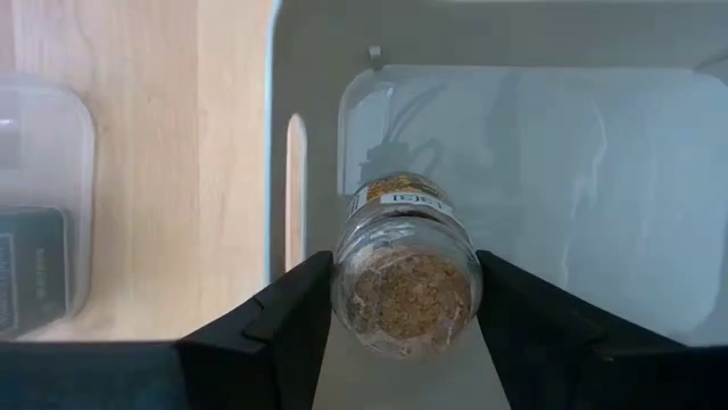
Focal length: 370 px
Range to point x=294, y=385? (Unit: cm)
6.9
Where along the depth axis is point x=668, y=124, counting from the camera? (Unit: cm)
16.6
Estimate how far point x=698, y=312 lies from point x=478, y=100 in the physical scene. (Unit: cm)
14.4
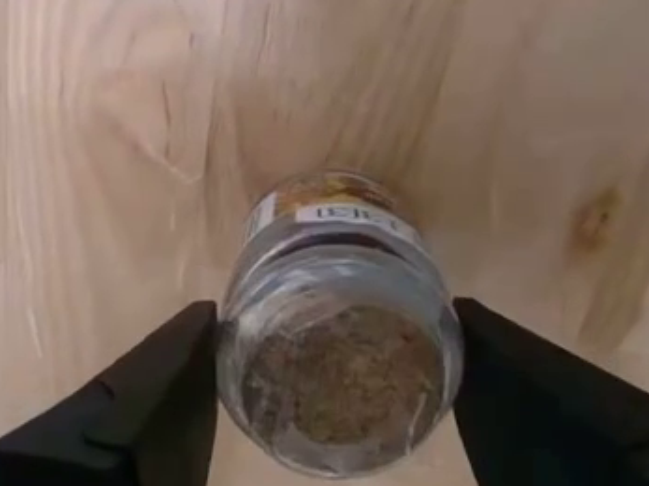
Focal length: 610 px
Range to point x=391, y=432? (Unit: cm)
9.3
Where along the depth axis is point x=225, y=219, counting from the camera? (Unit: cm)
13.4
Estimate how far point x=391, y=432 lies from point x=537, y=64 in the physical scene. (Unit: cm)
7.8
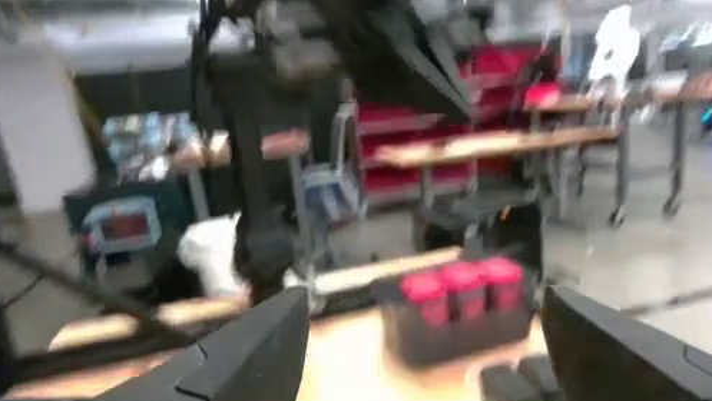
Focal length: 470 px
Range to point x=149, y=129? (Unit: cm)
220.1
Where along the depth axis is point x=496, y=228, counting from the camera? (Unit: cm)
233.3
Estimate how far point x=400, y=196 lies from point x=658, y=192 in the physical scene. (Unit: cm)
220.6
